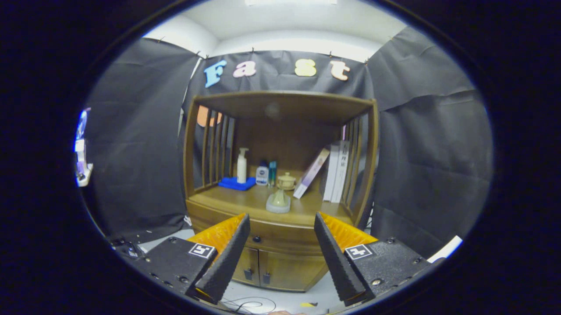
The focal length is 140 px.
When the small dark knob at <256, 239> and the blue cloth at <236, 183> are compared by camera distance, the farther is the blue cloth.
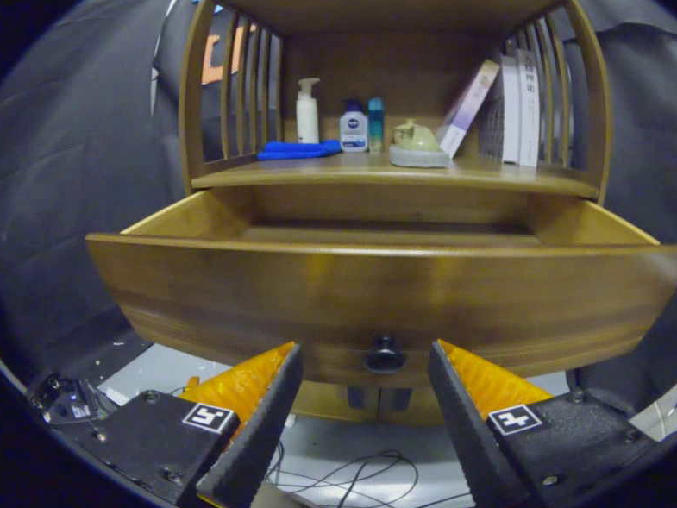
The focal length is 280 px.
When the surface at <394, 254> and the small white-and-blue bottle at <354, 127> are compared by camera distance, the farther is the small white-and-blue bottle at <354, 127>.
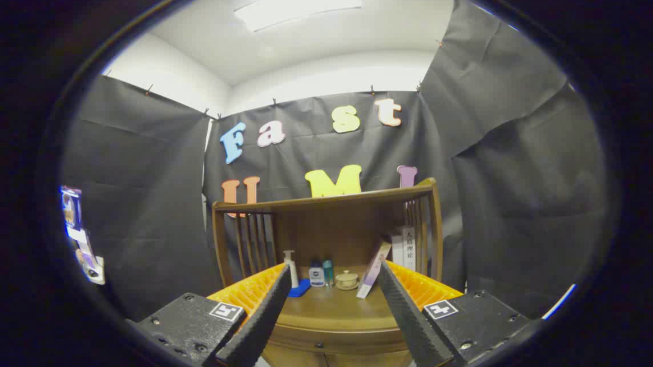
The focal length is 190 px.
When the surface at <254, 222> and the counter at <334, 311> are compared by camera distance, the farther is the surface at <254, 222>.
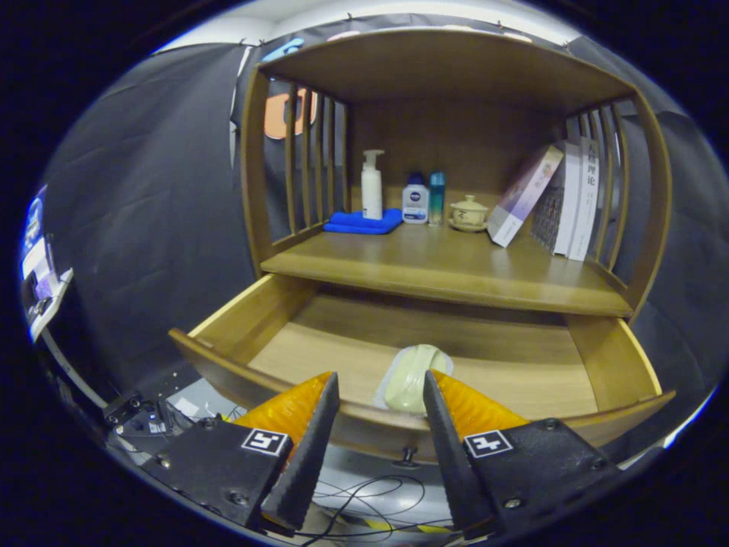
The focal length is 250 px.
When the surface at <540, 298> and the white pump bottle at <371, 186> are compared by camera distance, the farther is the white pump bottle at <371, 186>.
